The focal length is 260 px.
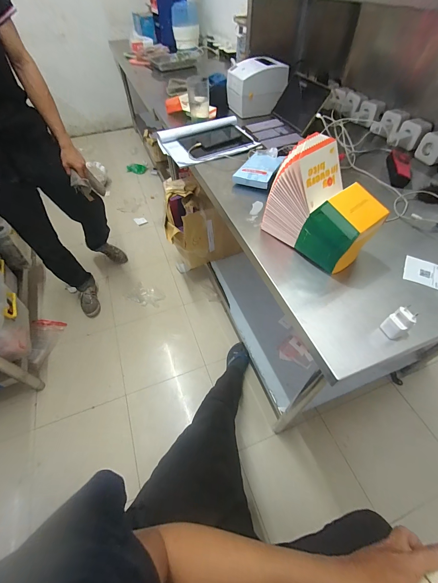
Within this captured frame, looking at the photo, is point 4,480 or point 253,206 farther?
point 4,480

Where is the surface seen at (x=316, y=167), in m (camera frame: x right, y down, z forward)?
(0.192, -0.246, 0.511)

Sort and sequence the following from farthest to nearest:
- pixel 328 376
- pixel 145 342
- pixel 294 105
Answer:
pixel 145 342
pixel 294 105
pixel 328 376

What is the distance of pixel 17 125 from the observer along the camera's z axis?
94.8 cm

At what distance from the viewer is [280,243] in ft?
2.125

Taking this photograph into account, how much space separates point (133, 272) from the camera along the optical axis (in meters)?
1.674

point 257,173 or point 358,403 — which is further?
point 358,403

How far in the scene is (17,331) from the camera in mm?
1092

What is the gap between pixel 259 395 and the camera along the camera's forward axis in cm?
119.9

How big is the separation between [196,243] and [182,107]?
602 millimetres

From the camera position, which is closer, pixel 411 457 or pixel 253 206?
pixel 253 206

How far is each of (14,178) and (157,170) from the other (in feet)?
4.748

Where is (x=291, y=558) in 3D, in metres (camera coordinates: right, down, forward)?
(0.083, 0.306, 0.297)

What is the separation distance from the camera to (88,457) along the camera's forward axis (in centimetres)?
111.3

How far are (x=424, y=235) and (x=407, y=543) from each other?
0.655m

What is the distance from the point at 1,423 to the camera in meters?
1.160

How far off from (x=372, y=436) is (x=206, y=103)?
5.115ft

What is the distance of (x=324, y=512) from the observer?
979 mm

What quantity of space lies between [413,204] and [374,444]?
3.210ft

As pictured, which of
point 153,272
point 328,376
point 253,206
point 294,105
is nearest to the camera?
point 328,376

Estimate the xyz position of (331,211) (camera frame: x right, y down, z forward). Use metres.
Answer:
(0.215, -0.154, 0.495)

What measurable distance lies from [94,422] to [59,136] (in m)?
1.210

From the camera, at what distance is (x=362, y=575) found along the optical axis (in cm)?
27.9
